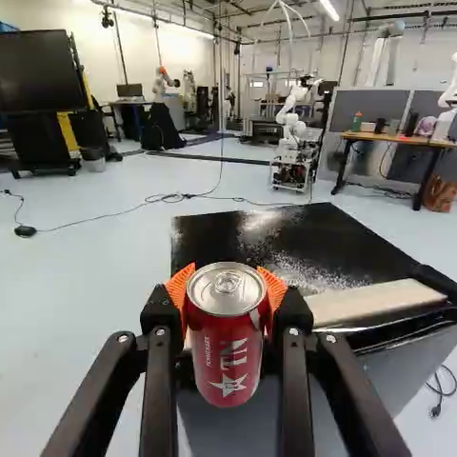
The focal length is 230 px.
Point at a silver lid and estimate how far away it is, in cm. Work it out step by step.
Pixel: (225, 288)
Edge pixels: (187, 288), (266, 288)
Span in pixels = 266 - 187 = 79 px
Real span ≈ 5.4 cm
Distance = focal length · real span / span in pixels = 230 · 5.4 / 79 = 15.7 cm
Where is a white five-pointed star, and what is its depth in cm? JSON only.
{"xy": [229, 386], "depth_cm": 17.2}
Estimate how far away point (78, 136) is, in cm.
399.1
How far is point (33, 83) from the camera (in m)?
2.815
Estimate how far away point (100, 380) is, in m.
0.100
